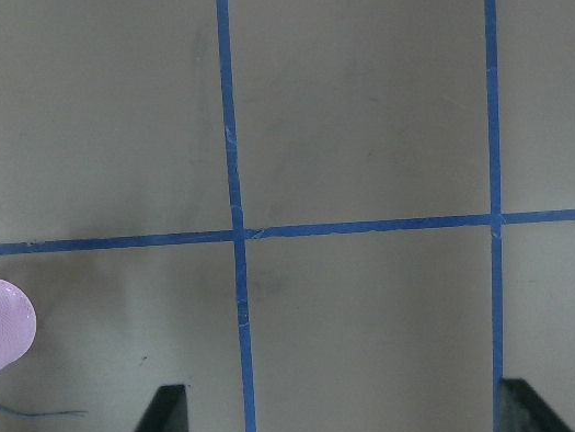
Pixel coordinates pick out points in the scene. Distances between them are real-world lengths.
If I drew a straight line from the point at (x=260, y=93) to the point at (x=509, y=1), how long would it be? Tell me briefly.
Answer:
About 23.9 centimetres apart.
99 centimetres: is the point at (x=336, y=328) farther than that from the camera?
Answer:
No.
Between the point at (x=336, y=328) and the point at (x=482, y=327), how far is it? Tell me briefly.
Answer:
About 13.9 centimetres.
